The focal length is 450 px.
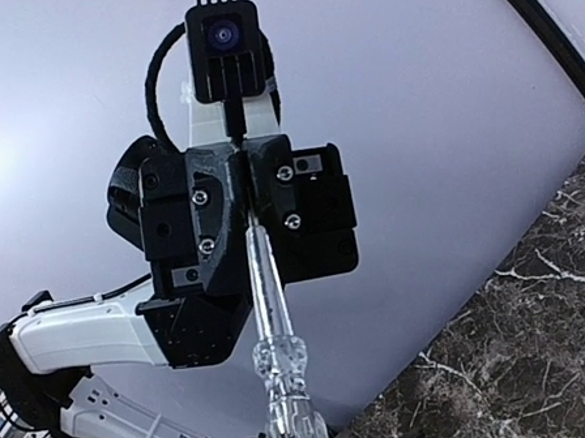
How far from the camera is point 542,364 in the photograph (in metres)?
0.394

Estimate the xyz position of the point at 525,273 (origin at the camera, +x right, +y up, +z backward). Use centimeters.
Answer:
(30.6, -7.1, -53.1)

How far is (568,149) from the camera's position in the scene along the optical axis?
0.646 m

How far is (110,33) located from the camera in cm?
56.9

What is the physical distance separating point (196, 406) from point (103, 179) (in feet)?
1.165

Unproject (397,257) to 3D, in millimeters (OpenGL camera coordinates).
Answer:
(152, -56, -632)

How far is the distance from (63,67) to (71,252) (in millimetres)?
267

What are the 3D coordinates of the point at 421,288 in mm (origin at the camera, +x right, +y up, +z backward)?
(191, -104, -640)

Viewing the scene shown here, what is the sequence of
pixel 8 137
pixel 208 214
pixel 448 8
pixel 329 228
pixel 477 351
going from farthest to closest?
1. pixel 448 8
2. pixel 8 137
3. pixel 477 351
4. pixel 329 228
5. pixel 208 214

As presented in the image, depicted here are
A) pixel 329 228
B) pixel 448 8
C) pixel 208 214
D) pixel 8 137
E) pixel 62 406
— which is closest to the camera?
pixel 208 214

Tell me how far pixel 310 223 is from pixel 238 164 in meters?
0.085

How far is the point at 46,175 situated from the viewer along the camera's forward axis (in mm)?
580

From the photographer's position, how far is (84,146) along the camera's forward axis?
581 millimetres

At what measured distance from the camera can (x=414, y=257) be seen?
2.082 ft

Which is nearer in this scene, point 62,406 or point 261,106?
point 261,106

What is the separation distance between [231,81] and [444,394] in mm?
451

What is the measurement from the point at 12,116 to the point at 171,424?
1.592 ft

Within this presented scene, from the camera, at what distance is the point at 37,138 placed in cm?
57.3

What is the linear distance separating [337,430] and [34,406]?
1.468ft

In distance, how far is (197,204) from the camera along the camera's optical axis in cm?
18.7

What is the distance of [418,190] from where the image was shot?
2.058 ft

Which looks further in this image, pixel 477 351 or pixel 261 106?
pixel 477 351

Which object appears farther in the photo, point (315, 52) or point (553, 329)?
point (315, 52)
